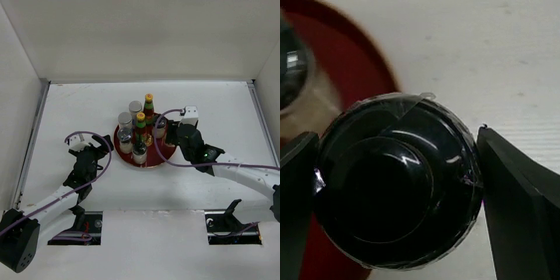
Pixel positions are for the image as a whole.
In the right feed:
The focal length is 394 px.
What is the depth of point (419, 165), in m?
0.11
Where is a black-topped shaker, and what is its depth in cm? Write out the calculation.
Pixel: (395, 190)
Edges: (399, 94), (399, 268)
Size in pixels = 268 - 94 = 174 px
Actual size ~ 5.3 cm
Depth = focal length * actual size / size in pixels = 394 * 5.3 / 174 = 12.0 cm
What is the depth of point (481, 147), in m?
0.14
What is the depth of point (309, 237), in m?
0.30
